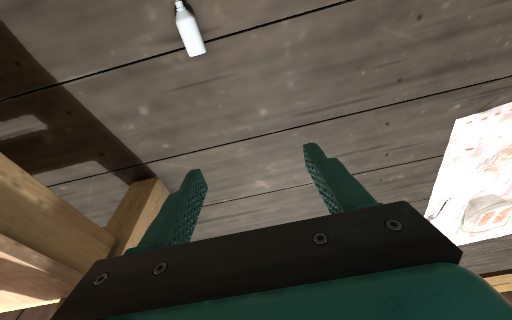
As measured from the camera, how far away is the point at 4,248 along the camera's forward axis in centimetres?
20.2

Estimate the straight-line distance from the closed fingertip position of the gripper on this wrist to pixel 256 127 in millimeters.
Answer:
265

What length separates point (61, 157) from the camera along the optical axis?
0.417 metres

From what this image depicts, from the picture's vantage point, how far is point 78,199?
1.635 ft

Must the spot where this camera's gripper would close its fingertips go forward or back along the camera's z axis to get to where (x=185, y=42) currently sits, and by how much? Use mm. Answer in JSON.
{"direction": "forward", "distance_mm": 138}

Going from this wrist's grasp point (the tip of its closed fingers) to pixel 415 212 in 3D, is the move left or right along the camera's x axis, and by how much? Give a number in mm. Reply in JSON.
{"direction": "right", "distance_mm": 49}

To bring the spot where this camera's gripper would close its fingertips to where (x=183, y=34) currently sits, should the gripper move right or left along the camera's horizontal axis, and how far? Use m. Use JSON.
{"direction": "left", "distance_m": 0.105}

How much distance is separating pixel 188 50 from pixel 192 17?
4.3cm

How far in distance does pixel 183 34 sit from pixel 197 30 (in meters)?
0.022

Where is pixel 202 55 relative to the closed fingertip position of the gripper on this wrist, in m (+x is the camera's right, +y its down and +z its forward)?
(-0.086, -0.179, 0.165)

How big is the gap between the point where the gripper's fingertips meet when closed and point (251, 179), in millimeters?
349

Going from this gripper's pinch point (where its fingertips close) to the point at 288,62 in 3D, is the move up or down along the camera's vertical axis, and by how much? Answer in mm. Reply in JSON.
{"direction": "up", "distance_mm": 176}

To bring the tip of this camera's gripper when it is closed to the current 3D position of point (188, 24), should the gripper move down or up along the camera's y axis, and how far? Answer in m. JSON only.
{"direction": "up", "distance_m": 0.201}

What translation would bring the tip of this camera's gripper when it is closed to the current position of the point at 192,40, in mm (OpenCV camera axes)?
(-93, -186, 135)

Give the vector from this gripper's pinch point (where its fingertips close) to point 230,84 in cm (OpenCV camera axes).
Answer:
(-4.4, -14.4, 19.6)

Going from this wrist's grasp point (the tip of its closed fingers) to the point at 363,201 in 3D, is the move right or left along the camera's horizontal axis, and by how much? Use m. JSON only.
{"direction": "right", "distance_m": 0.048}

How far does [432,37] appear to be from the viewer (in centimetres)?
32.5

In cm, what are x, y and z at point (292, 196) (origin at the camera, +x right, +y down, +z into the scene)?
(10.6, 10.6, 55.2)

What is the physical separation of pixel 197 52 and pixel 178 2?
2.45 inches

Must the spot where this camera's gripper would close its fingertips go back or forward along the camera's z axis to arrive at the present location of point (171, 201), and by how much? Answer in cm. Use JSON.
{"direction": "back", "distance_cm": 3.6}
